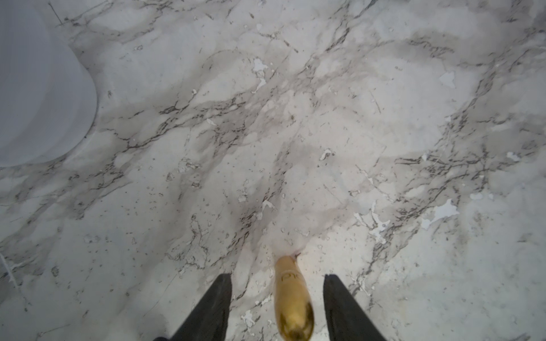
Query: how far left or right do the fingers have to go to be in line with the lipstick at 292,301
Use centimeters.
Result: right 0.7 cm
Query: Could you estimate how far the lipstick at 292,301 is from the camera in centimeters?
Result: around 8.5 cm
